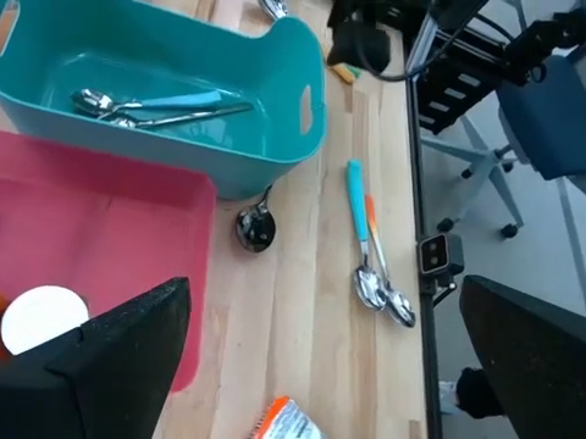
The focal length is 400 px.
Estimate the true distance between the spot at [227, 290] and the spot at [264, 92]. Tell me briefly.
Somewhere around 0.243 metres.
Is the camera more than 0.6 metres away from the spot at [438, 66]? Write 1 for yes and 0 for no.
1
What's the range from the camera to the spot at [264, 92]? Tell me briefly.
0.479 metres from the camera.
Who's farther from the camera here, the spot at [227, 290] or the spot at [27, 121]? Answer in a sentence.
The spot at [227, 290] is further.
Roughly how far is the spot at [473, 43] from the spot at [396, 135] in the actual scene? Tell me briefly.
Somewhere around 0.320 metres.
Based on this photo, what's the distance between the spot at [27, 121] and the spot at [125, 381]? Answer in a sentence.
I get 0.288 metres.
